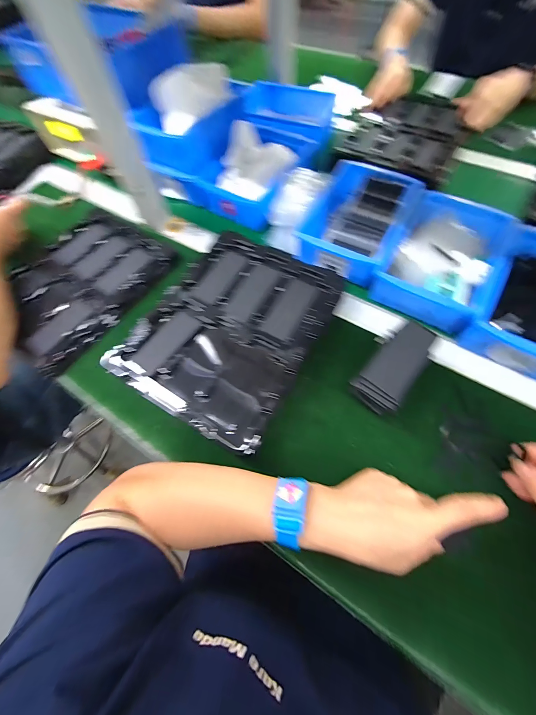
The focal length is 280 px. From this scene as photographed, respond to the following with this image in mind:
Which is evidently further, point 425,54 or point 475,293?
point 425,54

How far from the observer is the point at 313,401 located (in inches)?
14.41

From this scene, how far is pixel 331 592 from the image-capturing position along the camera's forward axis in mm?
283

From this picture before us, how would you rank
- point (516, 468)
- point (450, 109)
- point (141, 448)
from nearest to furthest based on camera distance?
1. point (516, 468)
2. point (141, 448)
3. point (450, 109)

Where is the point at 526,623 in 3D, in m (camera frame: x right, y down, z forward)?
(0.244, 0.251, 0.267)

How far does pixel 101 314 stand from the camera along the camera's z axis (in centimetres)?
42.3

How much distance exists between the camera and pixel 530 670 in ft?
0.84

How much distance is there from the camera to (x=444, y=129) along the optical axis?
0.59 meters

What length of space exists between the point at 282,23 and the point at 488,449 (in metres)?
0.84

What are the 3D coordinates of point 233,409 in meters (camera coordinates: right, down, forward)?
(-0.042, 0.063, 0.336)

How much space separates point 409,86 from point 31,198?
0.82 metres

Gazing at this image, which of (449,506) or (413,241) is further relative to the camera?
(413,241)

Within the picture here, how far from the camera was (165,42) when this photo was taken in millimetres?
505

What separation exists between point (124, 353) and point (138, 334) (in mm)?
31

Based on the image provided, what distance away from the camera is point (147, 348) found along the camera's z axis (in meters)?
0.37

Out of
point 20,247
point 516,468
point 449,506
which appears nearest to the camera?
point 449,506

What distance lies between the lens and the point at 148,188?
0.47m

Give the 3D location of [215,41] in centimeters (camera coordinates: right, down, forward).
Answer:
(-17.7, -105.7, 91.8)

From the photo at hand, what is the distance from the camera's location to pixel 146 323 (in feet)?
1.25

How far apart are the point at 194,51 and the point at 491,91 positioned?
91.5cm

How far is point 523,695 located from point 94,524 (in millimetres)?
407

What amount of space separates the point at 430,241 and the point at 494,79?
0.46m

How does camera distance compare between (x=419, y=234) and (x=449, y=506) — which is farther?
(x=419, y=234)
